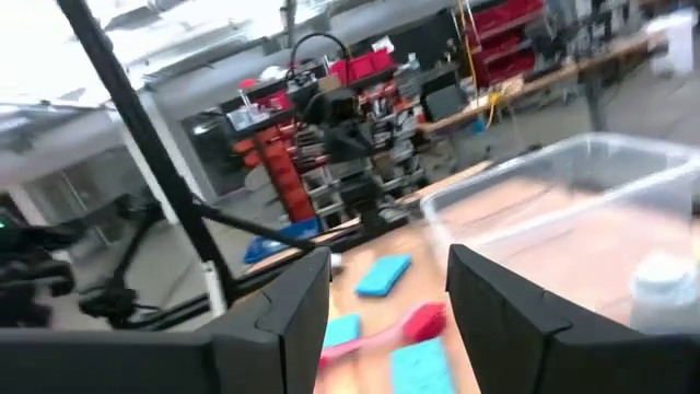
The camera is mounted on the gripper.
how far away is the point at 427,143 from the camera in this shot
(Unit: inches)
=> 170.6 inches
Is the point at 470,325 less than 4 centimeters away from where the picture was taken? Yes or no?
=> no
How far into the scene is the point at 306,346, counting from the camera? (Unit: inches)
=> 3.0 inches
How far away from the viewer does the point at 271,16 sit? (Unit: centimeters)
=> 455.4 centimeters
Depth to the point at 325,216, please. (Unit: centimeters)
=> 256.2 centimeters
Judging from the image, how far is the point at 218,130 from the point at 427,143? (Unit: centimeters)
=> 291.6 centimeters
